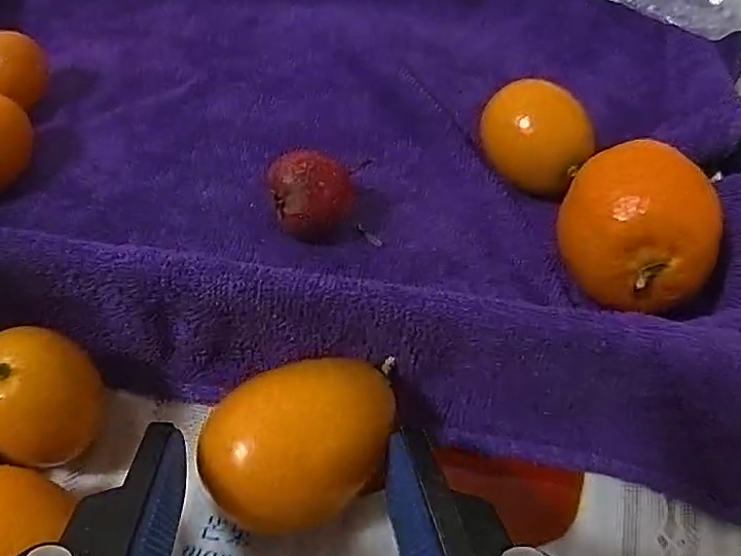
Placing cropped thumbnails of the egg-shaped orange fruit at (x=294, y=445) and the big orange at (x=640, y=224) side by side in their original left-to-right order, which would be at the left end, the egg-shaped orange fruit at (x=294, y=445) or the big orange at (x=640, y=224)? The egg-shaped orange fruit.
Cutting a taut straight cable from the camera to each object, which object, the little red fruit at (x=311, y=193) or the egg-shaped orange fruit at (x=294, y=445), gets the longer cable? The little red fruit.
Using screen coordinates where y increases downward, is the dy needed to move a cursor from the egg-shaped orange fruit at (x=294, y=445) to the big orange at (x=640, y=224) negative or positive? Negative.
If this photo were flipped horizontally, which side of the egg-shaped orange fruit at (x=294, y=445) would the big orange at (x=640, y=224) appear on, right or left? Left.
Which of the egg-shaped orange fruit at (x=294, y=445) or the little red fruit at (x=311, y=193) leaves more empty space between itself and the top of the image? The egg-shaped orange fruit.
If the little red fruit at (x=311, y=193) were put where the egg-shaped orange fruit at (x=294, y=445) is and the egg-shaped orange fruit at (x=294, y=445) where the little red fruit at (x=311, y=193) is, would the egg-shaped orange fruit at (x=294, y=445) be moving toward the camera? No.
